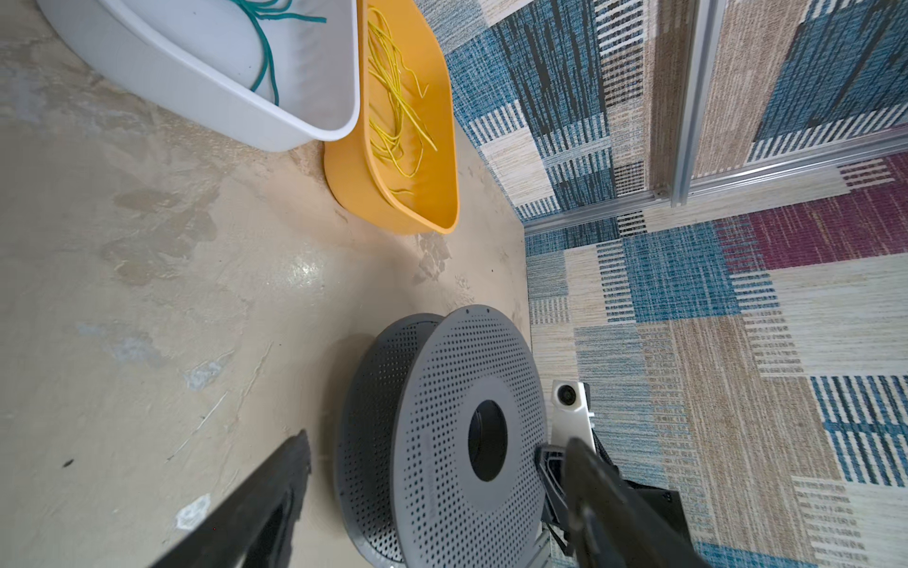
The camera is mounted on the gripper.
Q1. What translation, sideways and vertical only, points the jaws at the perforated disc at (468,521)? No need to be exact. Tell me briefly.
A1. Move the gripper 0.02 meters to the right and 0.15 meters down.

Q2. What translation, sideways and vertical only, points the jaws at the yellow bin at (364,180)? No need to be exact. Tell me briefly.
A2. Move the gripper 0.06 meters to the left and 0.03 meters up.

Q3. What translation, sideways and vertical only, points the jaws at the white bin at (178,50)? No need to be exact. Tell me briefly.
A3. Move the gripper 0.11 meters to the left and 0.11 meters up.

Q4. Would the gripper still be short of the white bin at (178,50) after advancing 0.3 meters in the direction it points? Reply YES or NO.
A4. NO

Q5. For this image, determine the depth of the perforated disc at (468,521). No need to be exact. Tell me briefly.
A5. I'd estimate 0.22 meters.

